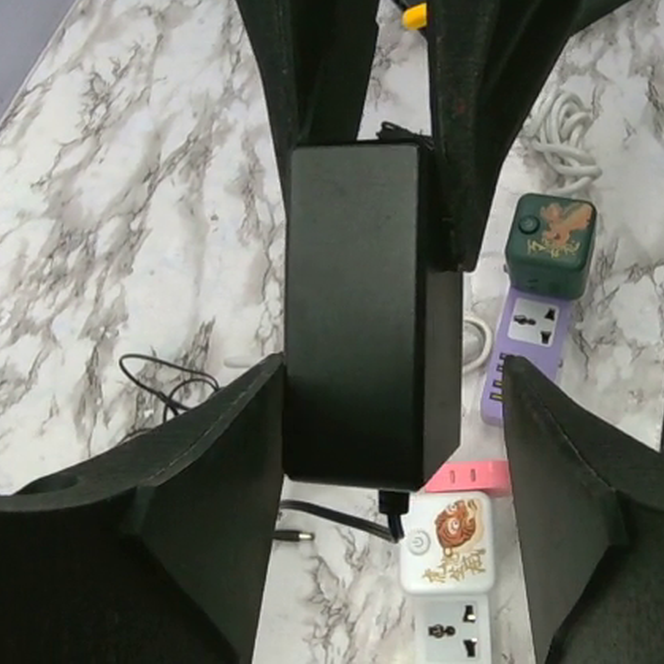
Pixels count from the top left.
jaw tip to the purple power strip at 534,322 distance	338 mm.
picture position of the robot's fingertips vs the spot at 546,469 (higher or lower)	Higher.
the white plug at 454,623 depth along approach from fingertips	10 mm.
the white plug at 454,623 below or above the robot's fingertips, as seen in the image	Below.
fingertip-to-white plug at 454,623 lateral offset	Right: 25 mm.
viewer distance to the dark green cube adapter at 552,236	434 mm.
